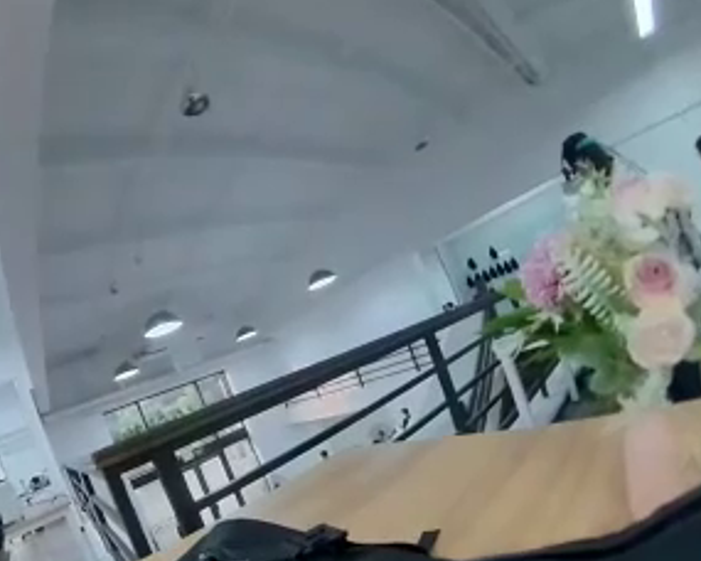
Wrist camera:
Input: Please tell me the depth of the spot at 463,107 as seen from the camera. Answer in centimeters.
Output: 553.9
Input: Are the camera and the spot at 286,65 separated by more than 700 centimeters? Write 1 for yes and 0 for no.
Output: 0
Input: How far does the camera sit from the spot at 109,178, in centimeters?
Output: 349.1
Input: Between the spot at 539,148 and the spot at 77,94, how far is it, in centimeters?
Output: 555.5
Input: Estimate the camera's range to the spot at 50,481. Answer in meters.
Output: 3.312
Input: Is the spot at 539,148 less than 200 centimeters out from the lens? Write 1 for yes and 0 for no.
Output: 0
